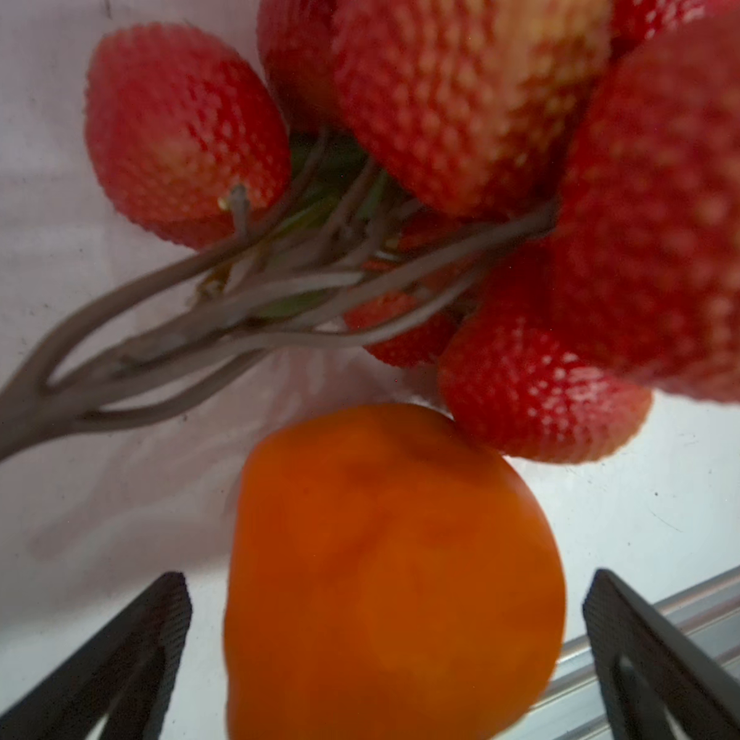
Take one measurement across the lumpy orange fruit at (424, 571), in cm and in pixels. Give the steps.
Actual size ≈ 6.6 cm
Endpoints: (229, 571), (563, 571)
Size in the image = 563 − 229 = 334 px
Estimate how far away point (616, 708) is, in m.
0.083
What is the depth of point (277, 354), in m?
0.115
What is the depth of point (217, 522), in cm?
11.8
